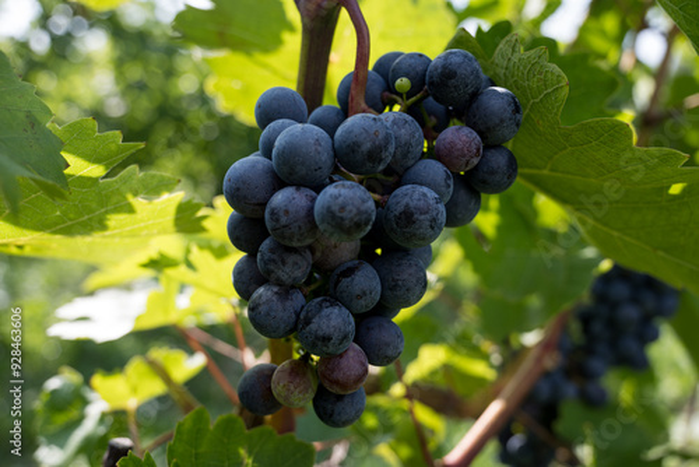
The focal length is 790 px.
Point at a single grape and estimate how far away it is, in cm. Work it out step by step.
Location: (304, 155)
Endpoints: (280, 134), (327, 176)
Apparent size = √((327 - 280)² + (176 - 134)²) = 63 px
Actual size ≈ 1.6 cm
Depth = focal length × actual size / apparent size = 790 × 1.6 / 63 = 20.1 cm
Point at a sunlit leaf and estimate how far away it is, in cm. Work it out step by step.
Location: (146, 378)
Endpoints: (99, 394), (203, 357)
Apparent size = √((203 - 99)² + (394 - 357)²) = 110 px
Actual size ≈ 4.8 cm
Depth = focal length × actual size / apparent size = 790 × 4.8 / 110 = 34.5 cm
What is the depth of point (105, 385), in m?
0.33
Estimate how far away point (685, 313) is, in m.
0.45
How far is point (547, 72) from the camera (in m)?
0.22
